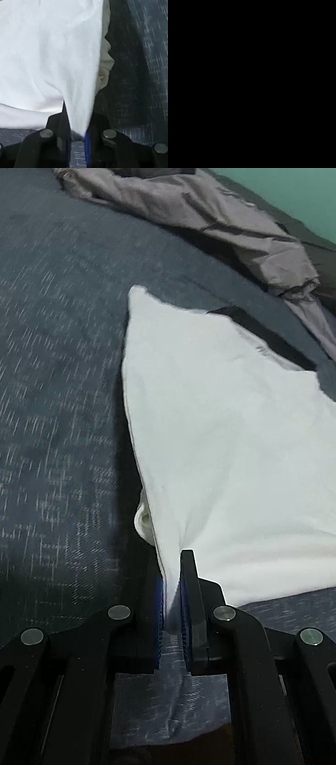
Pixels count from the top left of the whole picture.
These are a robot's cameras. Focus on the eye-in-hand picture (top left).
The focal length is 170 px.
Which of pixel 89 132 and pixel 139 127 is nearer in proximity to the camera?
pixel 89 132

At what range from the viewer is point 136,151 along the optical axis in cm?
7.0

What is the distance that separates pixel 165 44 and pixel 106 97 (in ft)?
0.295

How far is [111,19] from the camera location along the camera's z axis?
0.674 feet

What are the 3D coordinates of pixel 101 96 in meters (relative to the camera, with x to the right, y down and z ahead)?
(0.021, 0.015, 0.201)

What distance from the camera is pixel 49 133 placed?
0.083 metres

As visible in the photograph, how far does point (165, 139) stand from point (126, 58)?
0.325 feet

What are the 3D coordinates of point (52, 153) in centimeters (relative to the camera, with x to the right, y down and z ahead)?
(-1.5, 3.4, 7.6)

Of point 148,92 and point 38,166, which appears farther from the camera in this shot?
point 148,92

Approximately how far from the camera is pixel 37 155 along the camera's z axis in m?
0.068

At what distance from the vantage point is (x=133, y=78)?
17.7 centimetres

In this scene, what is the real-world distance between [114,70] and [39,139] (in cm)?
13.6

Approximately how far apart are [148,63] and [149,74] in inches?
0.50

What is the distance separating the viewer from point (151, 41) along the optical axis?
16.8 cm

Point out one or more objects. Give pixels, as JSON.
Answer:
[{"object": "white garment", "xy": [37, 40]}]

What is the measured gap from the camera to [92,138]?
8.4cm

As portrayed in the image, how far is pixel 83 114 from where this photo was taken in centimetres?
10.3

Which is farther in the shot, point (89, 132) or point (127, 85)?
point (127, 85)
